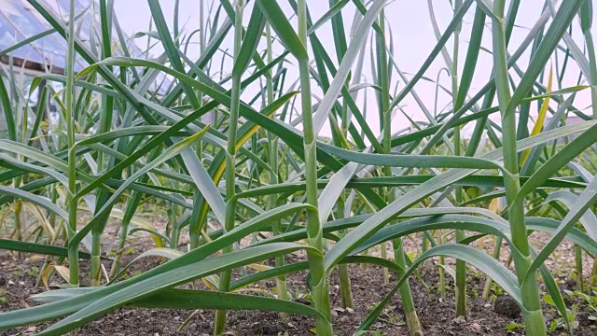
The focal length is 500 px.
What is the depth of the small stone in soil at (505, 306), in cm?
80.9
